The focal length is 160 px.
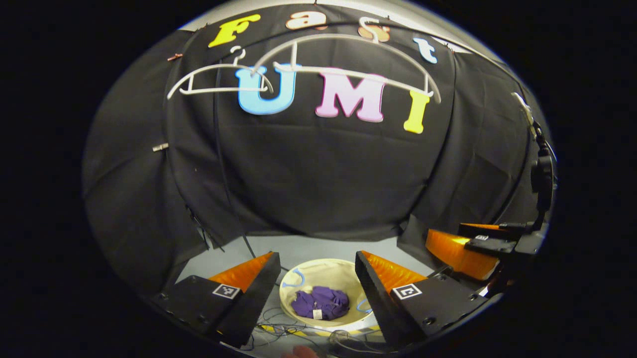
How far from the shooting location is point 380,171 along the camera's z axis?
88.6cm

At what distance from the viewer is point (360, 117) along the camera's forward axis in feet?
2.346

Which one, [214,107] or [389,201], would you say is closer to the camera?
[214,107]

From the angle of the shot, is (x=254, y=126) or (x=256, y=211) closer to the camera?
(x=254, y=126)

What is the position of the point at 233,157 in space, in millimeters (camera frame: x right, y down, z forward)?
(-473, -154, 781)

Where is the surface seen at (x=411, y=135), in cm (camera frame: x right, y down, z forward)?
(53.1, -30.4, 77.3)

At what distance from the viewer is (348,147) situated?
2.608 feet

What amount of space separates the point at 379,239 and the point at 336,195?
0.655 meters

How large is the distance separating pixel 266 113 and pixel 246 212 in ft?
2.429

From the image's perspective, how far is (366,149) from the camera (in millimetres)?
807

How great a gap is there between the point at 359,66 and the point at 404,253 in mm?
1501

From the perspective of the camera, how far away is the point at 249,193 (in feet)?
2.983

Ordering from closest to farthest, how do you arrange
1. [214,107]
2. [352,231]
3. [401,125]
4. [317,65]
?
[214,107] → [317,65] → [401,125] → [352,231]

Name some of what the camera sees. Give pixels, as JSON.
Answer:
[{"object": "round cream laundry hamper", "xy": [328, 267]}, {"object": "purple garment", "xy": [319, 302]}]

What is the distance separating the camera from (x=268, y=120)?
0.697m

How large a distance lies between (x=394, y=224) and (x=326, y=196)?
717 mm

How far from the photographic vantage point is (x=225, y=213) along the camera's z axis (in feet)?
3.360

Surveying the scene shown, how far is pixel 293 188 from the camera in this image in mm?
900
